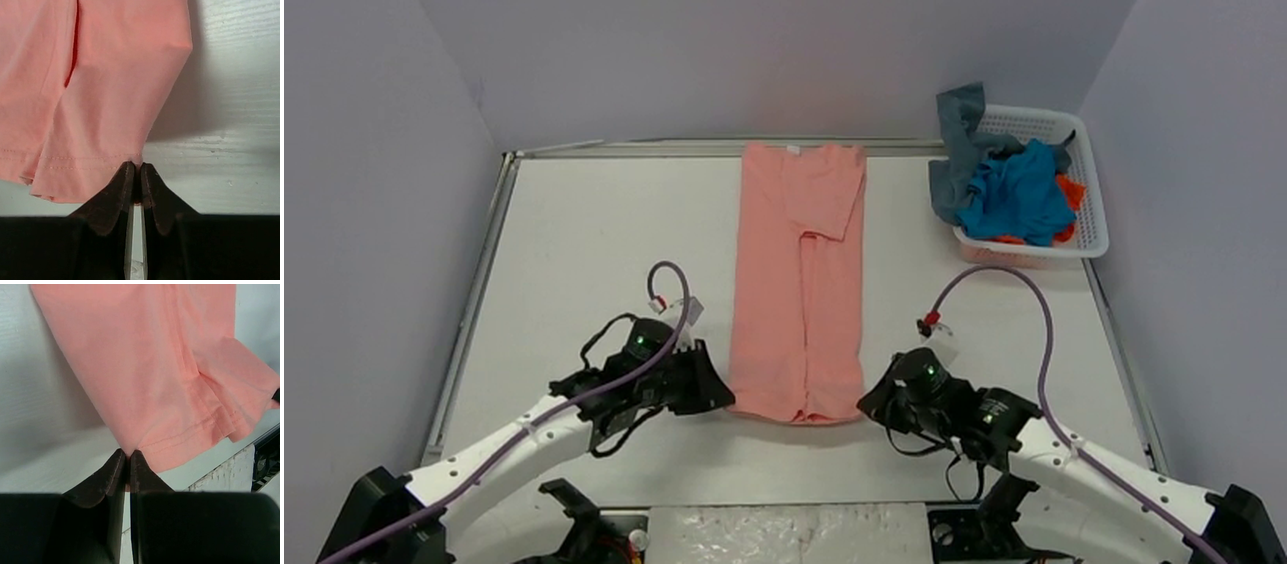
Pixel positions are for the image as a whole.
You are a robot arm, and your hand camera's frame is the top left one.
[INFO] more distant: point (77, 132) or point (256, 60): point (77, 132)
[INFO] more distant: point (246, 67) or point (108, 31): point (108, 31)
[INFO] more distant: the shirt at (81, 87) or point (257, 4): shirt at (81, 87)
[INFO] more distant: point (18, 187) or point (70, 34): point (18, 187)
[INFO] 3D distance between point (256, 60) and the shirt at (81, 87) (cm): 12
